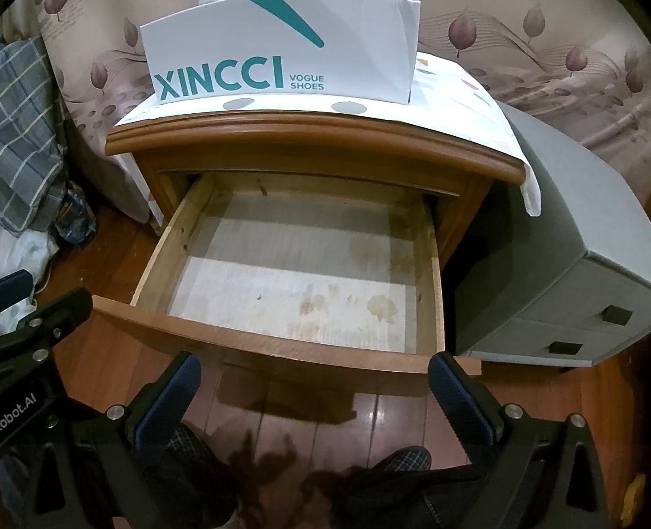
How far back from the lens is the point at (429,112) in inches? Tell me briefly. Approximately 8.5 inches.
What's the camera depth reading for the point at (214,449) in inches? Tell me briefly. 16.9 inches.
The point at (226,378) further away than the point at (253,141)? Write 1 for yes and 0 for no. 1
What's the camera depth reading for the point at (509,275) in inches? Tell me briefly. Estimated at 13.1 inches.
The point at (140,266) — depth in inches? Tell me briefly. I'd estimate 26.4 inches.
How long would a straight line from the point at (214,449) to the point at (509,275) be in inches? Tell me briefly. It comes to 24.5 inches.
